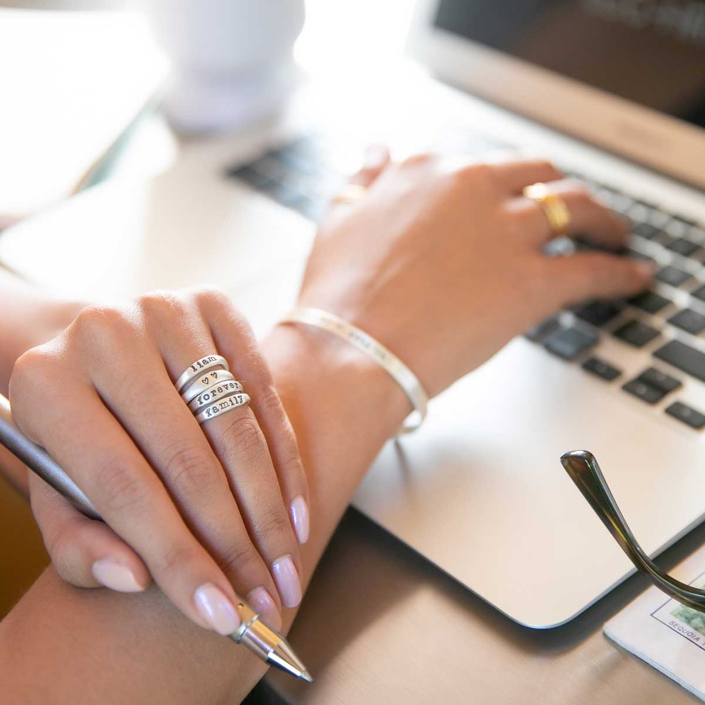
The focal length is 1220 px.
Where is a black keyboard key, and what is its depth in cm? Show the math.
Position in the image: (570, 342)
Edges: (545, 346), (596, 339)
Size in the image = sqrt((596 - 545)^2 + (346 - 339)^2) = 51 px
Physical size ≈ 1.8 cm
Distance = focal length * physical size / size in the image = 1220 * 1.8 / 51 = 43.1 cm
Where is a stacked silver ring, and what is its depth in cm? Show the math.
Position in the image: (210, 388)
Edges: (184, 371), (245, 405)
Size in the image = sqrt((245 - 184)^2 + (405 - 371)^2) = 70 px
Physical size ≈ 2.0 cm
Distance = focal length * physical size / size in the image = 1220 * 2.0 / 70 = 34.9 cm
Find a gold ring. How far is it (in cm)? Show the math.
Position in the image: (550, 207)
Edges: (533, 183), (566, 230)
Size in the image = sqrt((566 - 533)^2 + (230 - 183)^2) = 57 px
Physical size ≈ 2.2 cm
Distance = focal length * physical size / size in the image = 1220 * 2.2 / 57 = 47.1 cm
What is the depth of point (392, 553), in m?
0.366
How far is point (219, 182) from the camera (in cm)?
54.1
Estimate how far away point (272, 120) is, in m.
0.593
